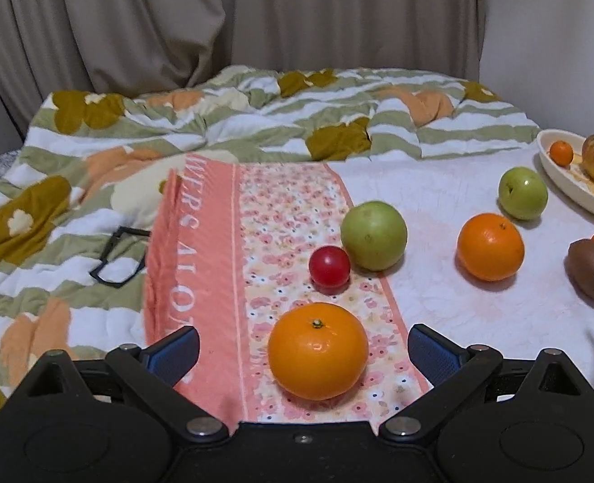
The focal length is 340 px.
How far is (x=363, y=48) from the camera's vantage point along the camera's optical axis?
50.66 inches

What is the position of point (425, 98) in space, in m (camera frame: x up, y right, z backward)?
(0.435, 0.385, -0.908)

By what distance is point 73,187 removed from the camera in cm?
70.1

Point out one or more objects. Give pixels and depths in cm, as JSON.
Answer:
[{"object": "orange", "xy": [318, 351], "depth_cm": 17.3}, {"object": "rumpled striped floral quilt", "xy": [167, 127], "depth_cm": 85.0}, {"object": "green apple", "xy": [373, 236], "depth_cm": 24.2}, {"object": "red cherry tomato", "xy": [329, 268], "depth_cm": 24.4}]

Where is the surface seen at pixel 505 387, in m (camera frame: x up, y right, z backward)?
(-0.046, 0.066, -0.084)

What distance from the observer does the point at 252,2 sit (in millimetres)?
1067

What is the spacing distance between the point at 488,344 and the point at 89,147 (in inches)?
38.30

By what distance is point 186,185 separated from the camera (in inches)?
13.94

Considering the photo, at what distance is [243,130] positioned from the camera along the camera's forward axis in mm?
831

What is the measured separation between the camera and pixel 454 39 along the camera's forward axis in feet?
4.088

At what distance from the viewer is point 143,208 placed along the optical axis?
63.2 centimetres

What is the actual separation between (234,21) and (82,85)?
0.671m

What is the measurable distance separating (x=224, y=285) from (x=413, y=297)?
0.147 meters

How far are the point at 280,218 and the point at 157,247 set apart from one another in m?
0.117

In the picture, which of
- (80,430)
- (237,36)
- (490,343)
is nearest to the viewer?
(80,430)

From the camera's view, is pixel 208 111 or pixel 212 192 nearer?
pixel 212 192

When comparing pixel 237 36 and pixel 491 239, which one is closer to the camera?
pixel 491 239

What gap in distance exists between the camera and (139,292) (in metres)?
0.510
